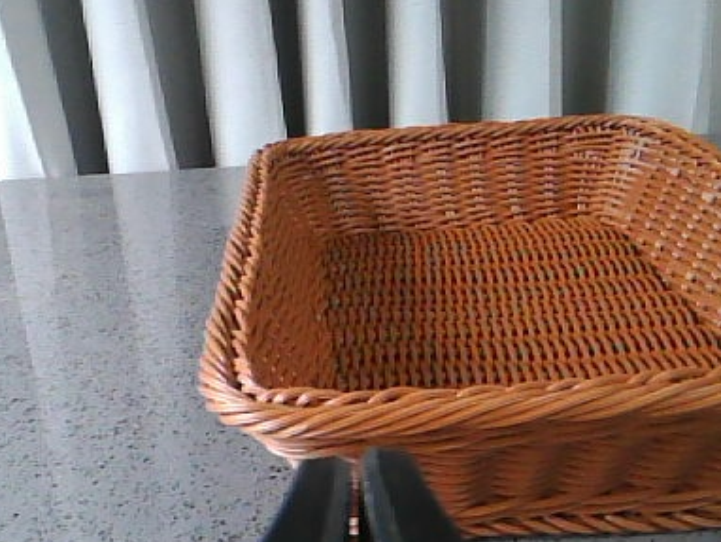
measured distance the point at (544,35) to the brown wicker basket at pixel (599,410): 538 mm
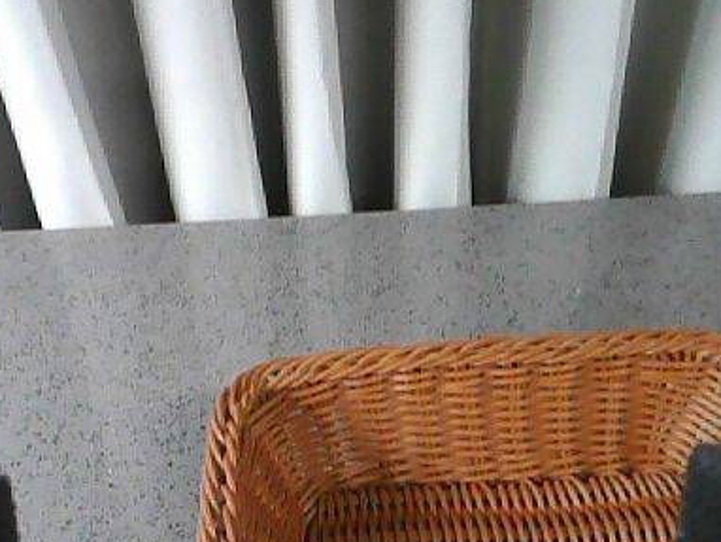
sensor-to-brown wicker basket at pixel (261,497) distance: 384 mm
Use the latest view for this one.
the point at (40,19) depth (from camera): 522 mm
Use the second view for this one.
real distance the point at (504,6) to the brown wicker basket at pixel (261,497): 328 mm
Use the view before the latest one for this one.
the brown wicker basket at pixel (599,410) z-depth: 258 mm
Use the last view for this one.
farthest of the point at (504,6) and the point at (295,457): the point at (504,6)
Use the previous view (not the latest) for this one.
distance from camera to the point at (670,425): 265 mm
